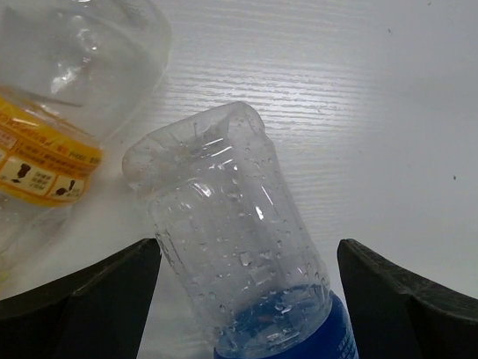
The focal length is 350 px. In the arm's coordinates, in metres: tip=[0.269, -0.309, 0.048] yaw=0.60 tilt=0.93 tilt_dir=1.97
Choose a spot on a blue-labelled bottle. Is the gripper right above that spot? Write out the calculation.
Blue-labelled bottle: at (234, 238)
Spot straight below the gripper: (237, 241)
Gap right in the picture ≈ -0.001 m
Gap up in the picture ≈ 0.002 m
Picture right, in the arm's axes = (cos(yaw), sin(yaw)) = (cos(0.60), sin(0.60)) = (0.825, 0.565)
Picture up, in the arm's axes = (-sin(yaw), cos(yaw)) = (-0.565, 0.825)
Move = gap right · picture right + gap up · picture up = -0.001 · (0.825, 0.565) + 0.002 · (-0.565, 0.825) = (-0.002, 0.001) m
Goal = tip + move = (0.269, -0.309) + (-0.002, 0.001) = (0.267, -0.308) m
Distance to move = √((-0.002)² + 0.001²) = 0.002 m
Lined up (within 0.02 m)? 0.002 < 0.02, so yes
